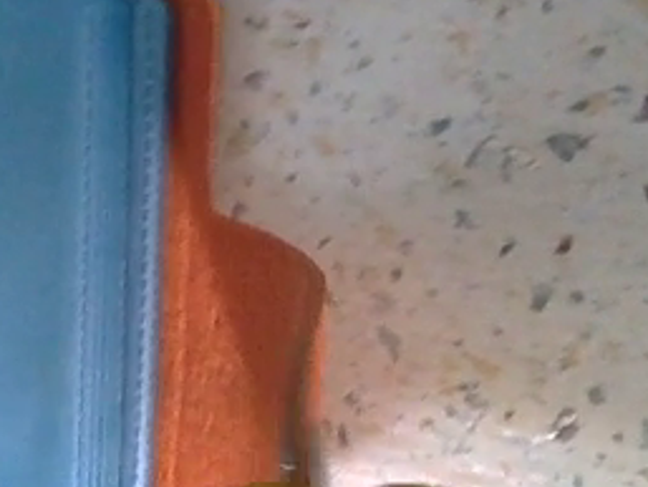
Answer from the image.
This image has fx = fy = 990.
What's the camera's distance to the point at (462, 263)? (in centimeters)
approximately 12.0 cm
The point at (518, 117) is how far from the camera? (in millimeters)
approximately 114 mm
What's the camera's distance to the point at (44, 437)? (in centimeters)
approximately 12.4 cm
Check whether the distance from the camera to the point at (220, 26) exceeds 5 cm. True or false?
true
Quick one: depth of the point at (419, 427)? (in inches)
approximately 5.0 in
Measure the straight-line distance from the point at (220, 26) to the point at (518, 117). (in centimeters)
approximately 3.8 cm
